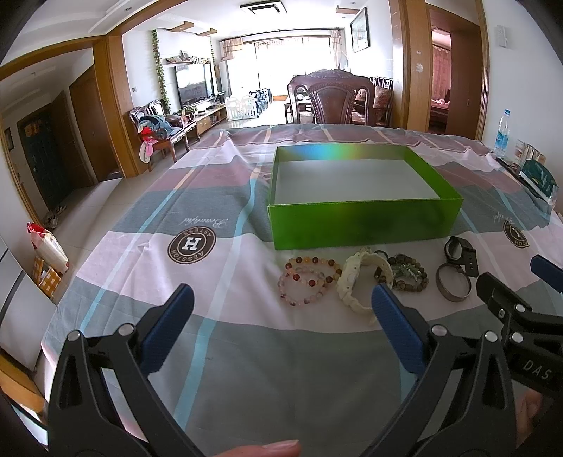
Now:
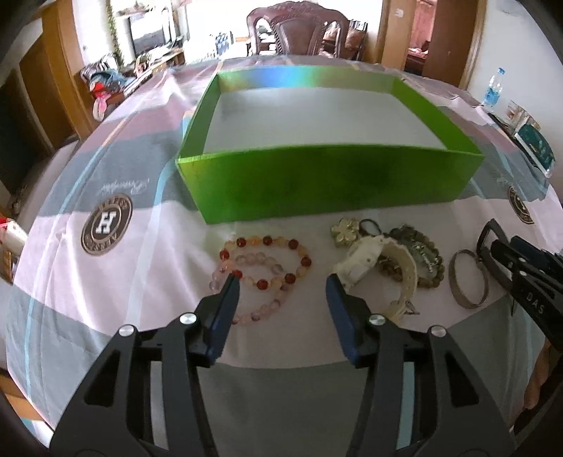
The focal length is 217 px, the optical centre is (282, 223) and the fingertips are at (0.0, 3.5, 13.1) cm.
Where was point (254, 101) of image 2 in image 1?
[304, 169]
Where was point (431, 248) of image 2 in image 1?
[418, 267]
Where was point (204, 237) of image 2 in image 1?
[274, 257]
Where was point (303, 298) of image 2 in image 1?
[336, 291]
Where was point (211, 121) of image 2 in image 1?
[276, 183]
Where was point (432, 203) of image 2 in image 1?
[427, 238]
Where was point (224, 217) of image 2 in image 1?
[288, 245]
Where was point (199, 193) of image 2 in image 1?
[276, 229]
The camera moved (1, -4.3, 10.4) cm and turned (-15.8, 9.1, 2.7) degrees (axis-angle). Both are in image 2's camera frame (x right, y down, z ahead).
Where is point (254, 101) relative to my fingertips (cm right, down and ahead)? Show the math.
In image 1: (304, 169)
Lens distortion: too large to triangulate
Depth ≈ 27.7 cm
Right of the camera ≈ -4.0 cm
Down from the camera ≈ -17.6 cm
From the fingertips = (right, down, depth) - fingertips = (-4.0, -17.6, 27.7) - (0.0, 3.5, 13.1) = (-4.0, -21.1, 14.6) cm
If I closed now, would that point be between the fingertips? no
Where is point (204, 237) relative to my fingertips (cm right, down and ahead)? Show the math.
In image 1: (274, 257)
Lens distortion: small
Corrected for the turn = (274, 257) rotated by (15.8, -9.1, -2.7) degrees = (239, 198)
Shift in y = 198 - 237 = -39 px
Pixels from centre = 198 - 223 = -25 px
Depth = (focal length · move down - pixels from centre · move ahead) / shift = (217 · (-4.3) - (-25) · 10.4) / (-39) = (-933.1 - (-260)) / (-39) = -673.1 / (-39) = 17.3 cm
Right of the camera ≈ -6.4 cm
Down from the camera ≈ 1.2 cm
From the fingertips = (right, down, depth) - fingertips = (-6.4, 1.2, 17.3) - (0.0, 3.5, 13.1) = (-6.4, -2.3, 4.2) cm
If I closed now, would that point be between the fingertips? no
